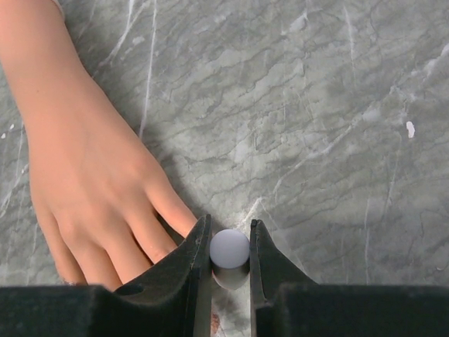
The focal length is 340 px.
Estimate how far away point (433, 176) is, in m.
0.159
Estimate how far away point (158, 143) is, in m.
0.209
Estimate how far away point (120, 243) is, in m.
0.182
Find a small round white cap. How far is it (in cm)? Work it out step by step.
Position in the image: (228, 248)
Edges: (229, 229), (229, 290)
Size in the image = 290 - 229 = 61 px
Physical size ≈ 2.4 cm
Depth = focal length · physical size / size in the image = 340 · 2.4 / 61 = 13.4 cm
